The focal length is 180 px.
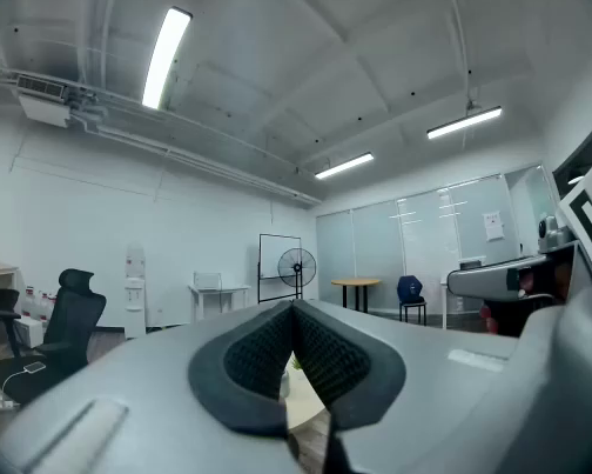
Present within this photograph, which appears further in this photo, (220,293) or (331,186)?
(331,186)

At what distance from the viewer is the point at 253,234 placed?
358.5cm

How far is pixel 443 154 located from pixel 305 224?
3628 millimetres

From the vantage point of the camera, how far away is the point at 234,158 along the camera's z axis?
10.684 feet

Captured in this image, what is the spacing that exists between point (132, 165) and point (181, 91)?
4.460ft

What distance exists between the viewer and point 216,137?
2.783 metres

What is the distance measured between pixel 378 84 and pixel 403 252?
3.028 meters

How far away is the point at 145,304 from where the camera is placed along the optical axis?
2.051 meters

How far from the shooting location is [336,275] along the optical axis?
13.890 feet

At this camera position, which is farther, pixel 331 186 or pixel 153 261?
pixel 331 186

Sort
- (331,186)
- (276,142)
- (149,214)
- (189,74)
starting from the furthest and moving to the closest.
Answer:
(331,186) → (276,142) → (149,214) → (189,74)

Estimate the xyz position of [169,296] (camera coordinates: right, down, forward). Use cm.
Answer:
(-189.5, 96.0, 232.9)

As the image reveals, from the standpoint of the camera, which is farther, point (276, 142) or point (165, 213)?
point (276, 142)

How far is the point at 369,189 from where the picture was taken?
380.1 centimetres

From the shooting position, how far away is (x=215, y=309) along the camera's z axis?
283.5 cm

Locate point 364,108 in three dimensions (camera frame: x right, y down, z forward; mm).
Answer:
(1228, -2208, 2502)

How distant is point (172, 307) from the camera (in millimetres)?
2333

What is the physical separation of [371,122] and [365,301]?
10.710ft

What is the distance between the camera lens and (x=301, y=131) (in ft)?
10.326

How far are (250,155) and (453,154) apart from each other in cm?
420.5

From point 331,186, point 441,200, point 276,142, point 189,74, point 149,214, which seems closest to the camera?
point 189,74

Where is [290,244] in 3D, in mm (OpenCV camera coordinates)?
(-118, 161, 3970)

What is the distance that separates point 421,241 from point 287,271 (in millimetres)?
2688
